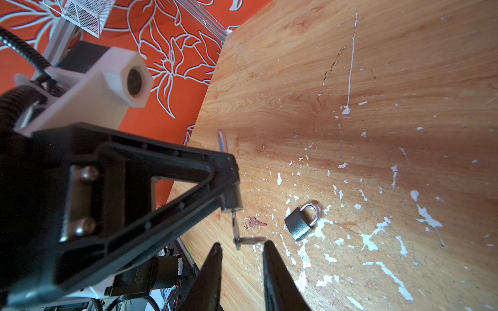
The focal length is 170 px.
[INFO] jaw tips to the small padlock forward along the approach axis: 4.4 inches
[INFO] L/R of the small padlock w.r.t. gripper: right
